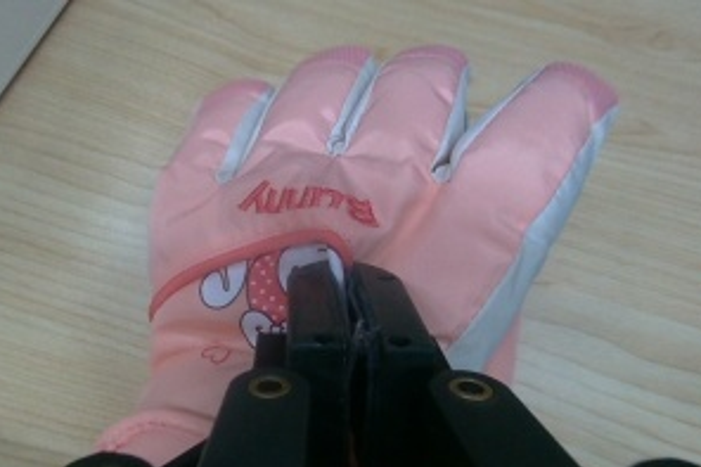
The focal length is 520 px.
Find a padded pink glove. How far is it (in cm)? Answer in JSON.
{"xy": [335, 169], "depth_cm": 13.8}
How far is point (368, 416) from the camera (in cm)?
8.1
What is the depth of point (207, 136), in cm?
15.4
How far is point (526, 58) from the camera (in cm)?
24.7
